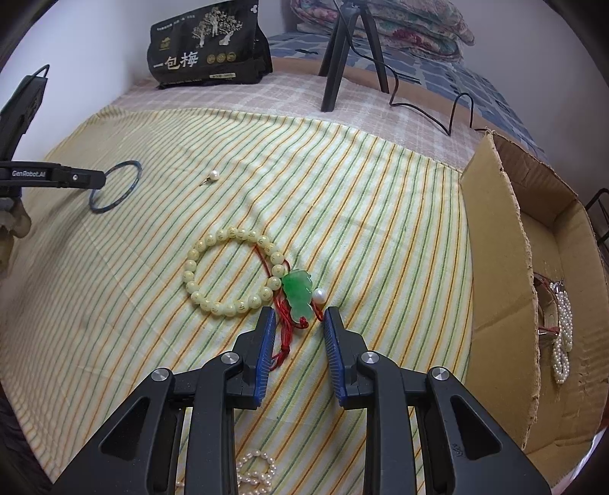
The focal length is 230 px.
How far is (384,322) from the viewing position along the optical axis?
0.399ft

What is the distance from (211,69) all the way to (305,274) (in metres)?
0.365

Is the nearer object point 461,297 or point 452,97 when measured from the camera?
point 461,297

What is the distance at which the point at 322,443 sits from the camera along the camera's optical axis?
91 millimetres

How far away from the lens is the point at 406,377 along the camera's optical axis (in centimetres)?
6.8

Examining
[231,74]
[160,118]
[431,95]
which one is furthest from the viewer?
[431,95]

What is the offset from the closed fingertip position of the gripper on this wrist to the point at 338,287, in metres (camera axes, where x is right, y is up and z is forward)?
(0.021, 0.017, 0.002)

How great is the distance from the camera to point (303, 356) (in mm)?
114

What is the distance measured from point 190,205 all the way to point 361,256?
0.129m

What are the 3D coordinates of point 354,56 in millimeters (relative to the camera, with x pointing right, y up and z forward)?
(143, 511, 436)

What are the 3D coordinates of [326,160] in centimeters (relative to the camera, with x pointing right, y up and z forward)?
(2.2, 7.7, 18.4)

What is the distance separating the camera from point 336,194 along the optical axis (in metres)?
0.166

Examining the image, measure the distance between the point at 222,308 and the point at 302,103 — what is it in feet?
0.821

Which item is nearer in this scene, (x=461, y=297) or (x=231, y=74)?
(x=461, y=297)

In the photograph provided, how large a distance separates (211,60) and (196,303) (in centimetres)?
36.8

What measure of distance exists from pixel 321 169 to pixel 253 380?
0.523 ft

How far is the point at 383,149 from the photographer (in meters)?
0.193

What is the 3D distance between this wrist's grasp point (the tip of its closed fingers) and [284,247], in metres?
0.044

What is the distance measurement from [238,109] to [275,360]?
26.3 cm

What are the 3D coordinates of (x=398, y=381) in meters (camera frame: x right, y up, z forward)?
(0.032, -0.041, 0.062)

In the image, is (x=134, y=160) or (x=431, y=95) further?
(x=431, y=95)

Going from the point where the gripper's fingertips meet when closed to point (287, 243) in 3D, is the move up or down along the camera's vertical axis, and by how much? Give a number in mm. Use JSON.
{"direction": "up", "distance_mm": 43}

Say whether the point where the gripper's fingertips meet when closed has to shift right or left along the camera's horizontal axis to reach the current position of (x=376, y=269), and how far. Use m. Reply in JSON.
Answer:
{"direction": "right", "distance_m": 0.045}

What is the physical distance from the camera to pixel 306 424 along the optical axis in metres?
0.096

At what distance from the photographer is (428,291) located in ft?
0.426

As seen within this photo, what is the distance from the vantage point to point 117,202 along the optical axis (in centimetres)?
16.7

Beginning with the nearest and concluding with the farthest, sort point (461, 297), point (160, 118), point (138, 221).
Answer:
1. point (461, 297)
2. point (138, 221)
3. point (160, 118)
